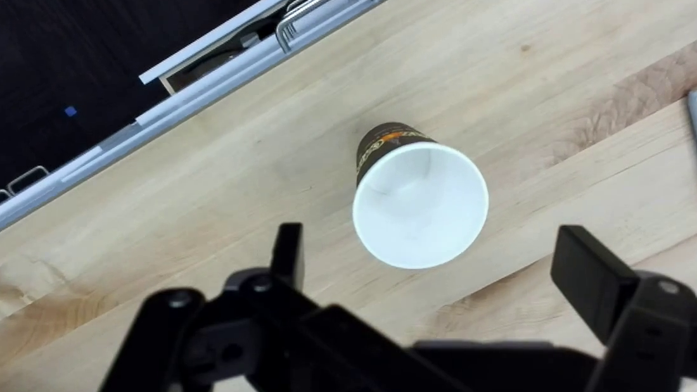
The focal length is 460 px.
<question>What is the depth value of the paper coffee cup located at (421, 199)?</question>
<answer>Around 38.4 cm</answer>
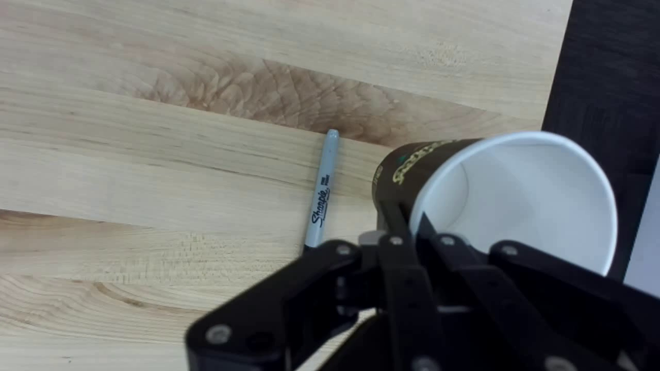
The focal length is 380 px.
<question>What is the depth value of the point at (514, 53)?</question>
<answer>Around 29.9 cm</answer>
